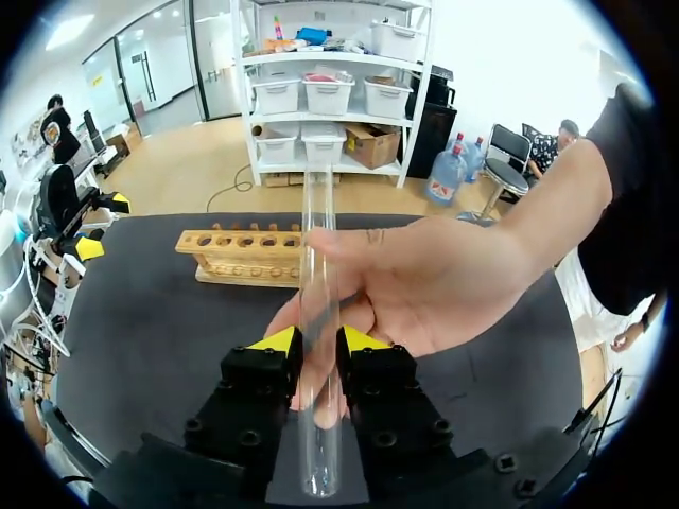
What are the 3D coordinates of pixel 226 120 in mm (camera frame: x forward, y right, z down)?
(2672, -1452, -1854)

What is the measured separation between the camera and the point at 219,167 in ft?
6.16

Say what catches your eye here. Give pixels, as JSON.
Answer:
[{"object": "clear glass test tube", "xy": [318, 265]}, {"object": "wooden rack", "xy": [241, 259]}]

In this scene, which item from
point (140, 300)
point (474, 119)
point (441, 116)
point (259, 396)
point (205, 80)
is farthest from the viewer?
point (205, 80)

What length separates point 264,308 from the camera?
1.001 feet

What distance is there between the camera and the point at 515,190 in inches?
36.84

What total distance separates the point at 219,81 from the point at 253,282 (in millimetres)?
3482

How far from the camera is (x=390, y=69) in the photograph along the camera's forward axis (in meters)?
1.30

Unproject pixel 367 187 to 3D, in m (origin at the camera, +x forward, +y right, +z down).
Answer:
(1.687, 0.325, -0.466)

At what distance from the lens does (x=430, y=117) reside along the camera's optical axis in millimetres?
1323

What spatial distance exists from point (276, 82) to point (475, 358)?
1480 mm

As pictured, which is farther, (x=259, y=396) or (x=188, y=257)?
(x=188, y=257)

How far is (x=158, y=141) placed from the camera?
8.006 ft

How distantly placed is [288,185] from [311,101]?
27.33 inches

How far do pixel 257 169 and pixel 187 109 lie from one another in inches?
125.64

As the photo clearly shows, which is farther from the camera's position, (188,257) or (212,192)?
(212,192)

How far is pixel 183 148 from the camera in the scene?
7.189ft

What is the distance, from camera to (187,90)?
2.96 m
